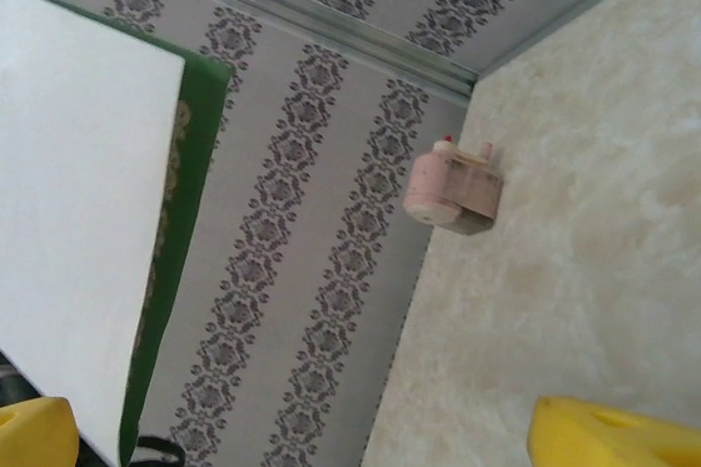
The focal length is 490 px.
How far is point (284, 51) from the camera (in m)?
0.71
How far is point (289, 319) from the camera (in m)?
0.69
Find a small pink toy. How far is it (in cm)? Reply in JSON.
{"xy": [455, 189], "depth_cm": 49.5}
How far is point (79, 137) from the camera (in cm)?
11.9
